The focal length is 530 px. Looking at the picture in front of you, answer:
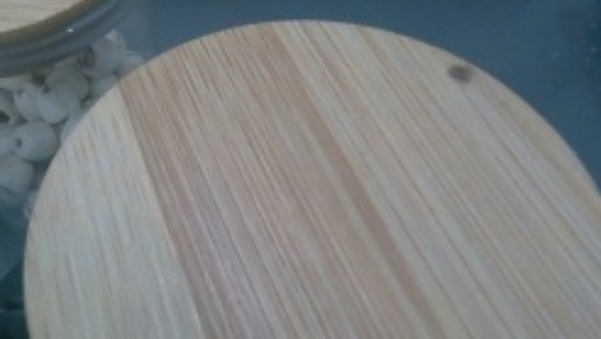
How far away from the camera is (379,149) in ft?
0.24

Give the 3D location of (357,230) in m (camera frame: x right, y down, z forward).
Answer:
(0.007, 0.008, 0.068)

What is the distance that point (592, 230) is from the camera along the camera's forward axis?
7.1 cm

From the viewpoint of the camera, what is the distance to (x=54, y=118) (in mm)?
107

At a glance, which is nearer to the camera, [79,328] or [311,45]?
[79,328]

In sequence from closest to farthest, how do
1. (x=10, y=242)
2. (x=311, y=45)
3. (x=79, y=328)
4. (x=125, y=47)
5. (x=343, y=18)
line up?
(x=79, y=328)
(x=311, y=45)
(x=125, y=47)
(x=10, y=242)
(x=343, y=18)

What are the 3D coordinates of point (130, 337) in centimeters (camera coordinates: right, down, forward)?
(-2.0, 2.0, 5.9)

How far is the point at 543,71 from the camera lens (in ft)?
0.70

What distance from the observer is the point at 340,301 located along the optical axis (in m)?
0.06

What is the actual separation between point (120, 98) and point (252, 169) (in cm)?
2.2

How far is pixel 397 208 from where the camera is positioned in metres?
0.07

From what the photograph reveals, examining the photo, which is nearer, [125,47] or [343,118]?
[343,118]

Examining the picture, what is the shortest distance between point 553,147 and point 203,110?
0.05m

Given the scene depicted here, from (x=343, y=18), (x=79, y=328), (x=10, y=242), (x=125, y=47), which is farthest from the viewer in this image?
(x=343, y=18)

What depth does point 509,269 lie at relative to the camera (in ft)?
0.22

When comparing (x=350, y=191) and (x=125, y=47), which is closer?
(x=350, y=191)

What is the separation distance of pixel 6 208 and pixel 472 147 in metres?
0.13

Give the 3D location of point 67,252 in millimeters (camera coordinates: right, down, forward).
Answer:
(-29, 10, 63)

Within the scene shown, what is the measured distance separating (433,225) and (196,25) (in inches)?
6.19

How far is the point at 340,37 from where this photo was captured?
8.4 cm

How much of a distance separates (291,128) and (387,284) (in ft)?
0.08

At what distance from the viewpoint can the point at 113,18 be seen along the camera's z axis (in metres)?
0.10
